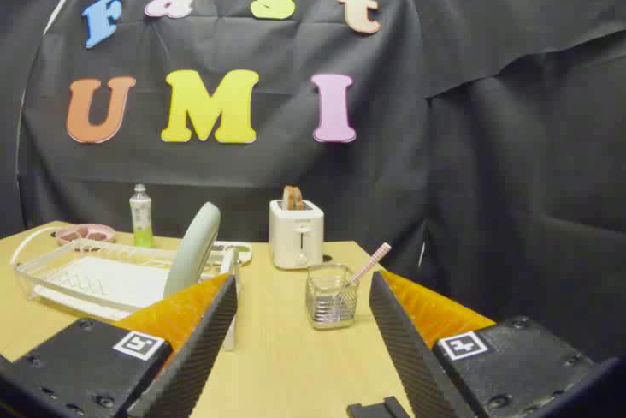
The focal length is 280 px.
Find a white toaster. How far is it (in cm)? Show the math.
Location: (296, 234)
Edge pixels: (269, 234), (322, 234)
Apparent size = 322 - 269 = 53 px
Actual size ~ 13.0 cm
Depth = focal length * actual size / apparent size = 280 * 13.0 / 53 = 68.7 cm
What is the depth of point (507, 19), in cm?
55.2
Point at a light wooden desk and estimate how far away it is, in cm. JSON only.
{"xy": [283, 368], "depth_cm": 26.5}
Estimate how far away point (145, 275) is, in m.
0.483
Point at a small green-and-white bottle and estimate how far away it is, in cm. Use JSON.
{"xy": [142, 216], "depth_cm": 64.8}
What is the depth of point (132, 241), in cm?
72.6
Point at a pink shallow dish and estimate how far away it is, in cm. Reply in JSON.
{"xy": [84, 233], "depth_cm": 63.5}
